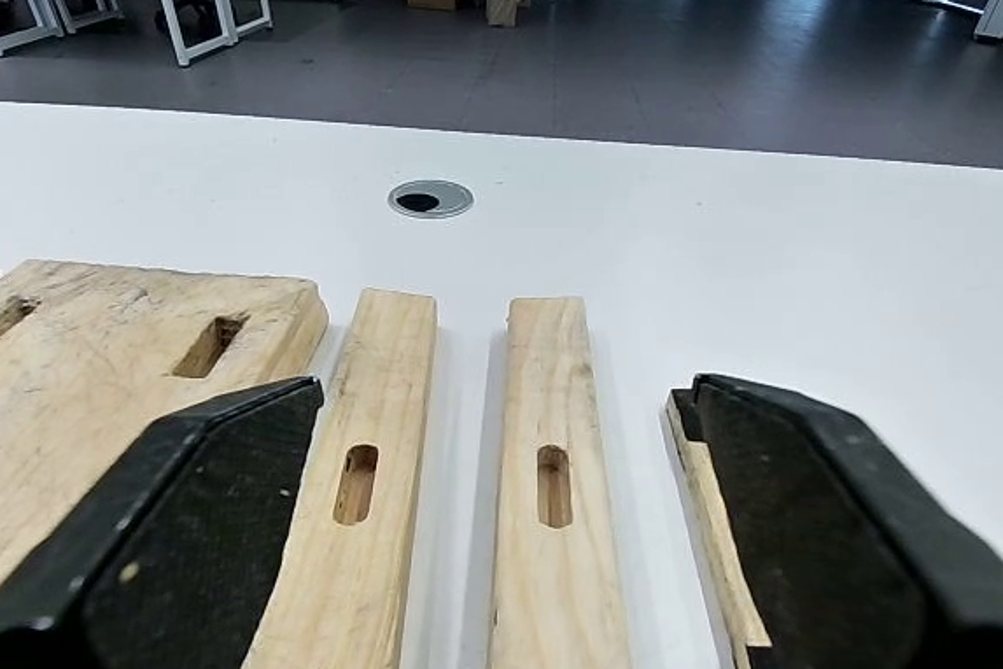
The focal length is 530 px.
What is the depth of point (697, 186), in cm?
40.6
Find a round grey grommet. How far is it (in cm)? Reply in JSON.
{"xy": [420, 198], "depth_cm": 36.9}
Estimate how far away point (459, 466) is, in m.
0.205
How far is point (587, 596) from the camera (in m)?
0.145
